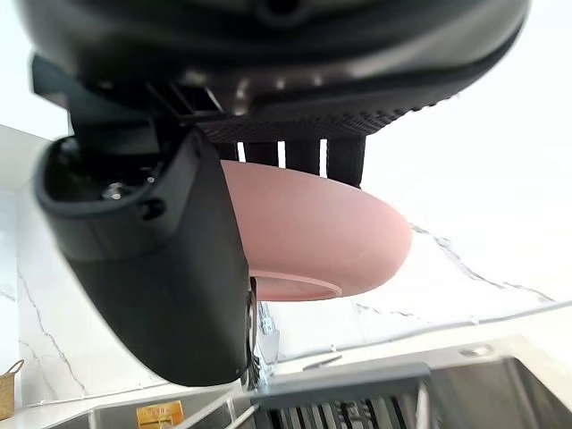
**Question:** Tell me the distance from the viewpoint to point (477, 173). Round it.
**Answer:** 0.37 metres

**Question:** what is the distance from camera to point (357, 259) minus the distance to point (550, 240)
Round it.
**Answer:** -0.24 metres

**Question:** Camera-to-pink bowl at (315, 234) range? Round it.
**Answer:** 0.08 metres

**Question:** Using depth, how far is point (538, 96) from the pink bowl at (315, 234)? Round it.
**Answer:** 0.46 metres

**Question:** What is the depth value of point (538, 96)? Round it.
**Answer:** 0.36 metres

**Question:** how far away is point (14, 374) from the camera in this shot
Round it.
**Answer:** 0.79 metres

